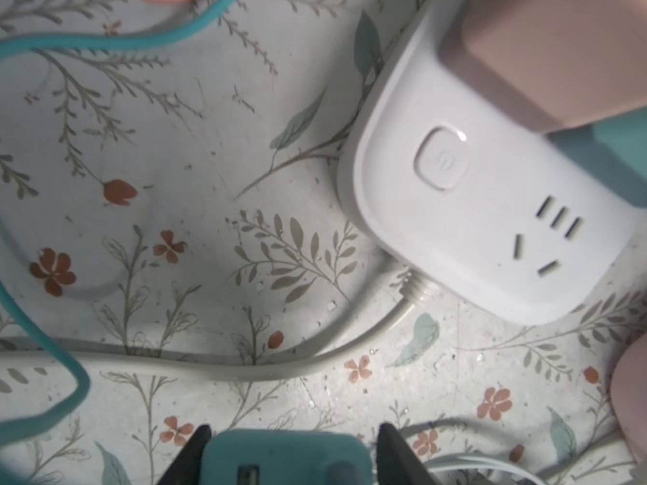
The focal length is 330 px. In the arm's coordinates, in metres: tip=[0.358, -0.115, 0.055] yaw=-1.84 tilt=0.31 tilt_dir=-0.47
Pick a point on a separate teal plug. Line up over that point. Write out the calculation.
Separate teal plug: at (281, 475)
Spot straight below the gripper: (291, 445)
Error right in the image ≈ -0.003 m
Error up in the image ≈ 0.011 m, after correcting for the viewing angle (in raw pixels, the point is below the landing spot)
Image right, in the arm's axes = (cos(yaw), sin(yaw)) = (cos(-1.84), sin(-1.84)) = (-0.266, -0.964)
Image up, in the arm's axes = (-sin(yaw), cos(yaw)) = (0.964, -0.266)
Move = error right × image right + error up × image up = -0.003 × (-0.266, -0.964) + 0.011 × (0.964, -0.266) = (0.011, 0.000) m
New position = tip + move = (0.358, -0.115) + (0.011, 0.000) = (0.369, -0.115) m
Distance to move = √(0.011² + 0.000²) = 0.011 m
Already lined up (within 0.02 m)? 0.011 < 0.02, so yes
